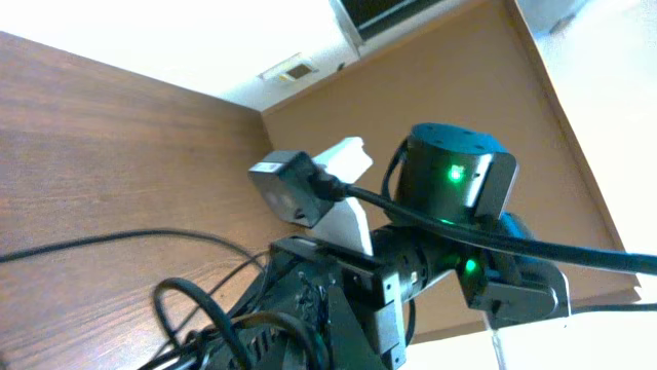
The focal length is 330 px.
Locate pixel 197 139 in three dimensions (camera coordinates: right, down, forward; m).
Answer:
(-0.296, -0.103, 0.746)

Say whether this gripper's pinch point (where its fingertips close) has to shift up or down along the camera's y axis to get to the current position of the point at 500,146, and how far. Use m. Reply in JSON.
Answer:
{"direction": "up", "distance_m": 0.060}

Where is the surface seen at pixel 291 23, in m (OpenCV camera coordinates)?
(-0.081, -0.339, 0.695)

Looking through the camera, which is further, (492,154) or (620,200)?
(620,200)

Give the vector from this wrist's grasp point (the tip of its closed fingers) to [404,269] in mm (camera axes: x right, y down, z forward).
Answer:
(52, 24, 132)

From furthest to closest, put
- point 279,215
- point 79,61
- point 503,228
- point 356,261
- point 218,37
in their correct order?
point 218,37
point 79,61
point 503,228
point 279,215
point 356,261

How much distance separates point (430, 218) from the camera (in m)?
0.216

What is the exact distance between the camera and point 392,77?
1008 mm

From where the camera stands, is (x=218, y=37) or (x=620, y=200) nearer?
(x=218, y=37)

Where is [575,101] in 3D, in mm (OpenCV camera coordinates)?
(712, -244, 955)

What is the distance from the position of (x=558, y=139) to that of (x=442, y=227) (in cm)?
87.2

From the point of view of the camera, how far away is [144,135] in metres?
0.607

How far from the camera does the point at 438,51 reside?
970 millimetres

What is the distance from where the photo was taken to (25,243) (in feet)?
1.238

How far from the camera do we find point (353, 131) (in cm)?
103.8

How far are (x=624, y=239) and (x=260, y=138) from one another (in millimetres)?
1075

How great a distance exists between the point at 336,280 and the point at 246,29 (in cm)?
60.8

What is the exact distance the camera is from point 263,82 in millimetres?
911

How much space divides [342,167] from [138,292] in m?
0.422

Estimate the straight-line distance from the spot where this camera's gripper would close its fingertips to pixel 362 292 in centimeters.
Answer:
10.5

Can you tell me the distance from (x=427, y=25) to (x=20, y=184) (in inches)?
39.40

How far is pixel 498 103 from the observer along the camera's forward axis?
92.2 centimetres

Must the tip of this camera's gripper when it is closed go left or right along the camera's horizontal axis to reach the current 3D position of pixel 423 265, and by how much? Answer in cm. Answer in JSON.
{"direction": "right", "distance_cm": 6.8}

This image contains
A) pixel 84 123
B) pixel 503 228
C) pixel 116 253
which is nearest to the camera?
pixel 503 228

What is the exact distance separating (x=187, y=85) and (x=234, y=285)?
1.516ft

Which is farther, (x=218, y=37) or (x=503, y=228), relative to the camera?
(x=218, y=37)

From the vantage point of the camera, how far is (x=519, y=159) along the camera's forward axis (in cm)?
90.1
